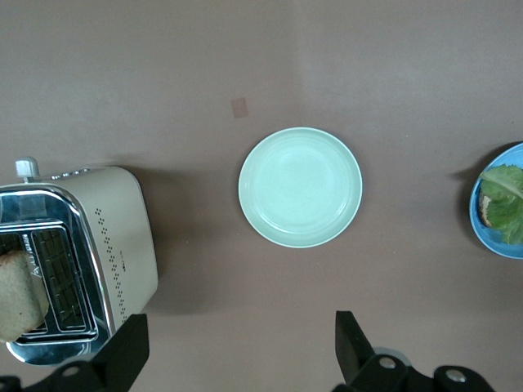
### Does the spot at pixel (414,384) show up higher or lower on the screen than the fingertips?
Lower

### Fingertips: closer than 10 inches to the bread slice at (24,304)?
Nope

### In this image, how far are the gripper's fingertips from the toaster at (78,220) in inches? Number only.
11.7

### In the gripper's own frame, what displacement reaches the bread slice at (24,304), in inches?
left by 11.5; down by 3.5; forward by 8.8

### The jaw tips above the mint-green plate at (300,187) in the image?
Nope

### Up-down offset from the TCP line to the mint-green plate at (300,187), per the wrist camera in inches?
up by 2.0

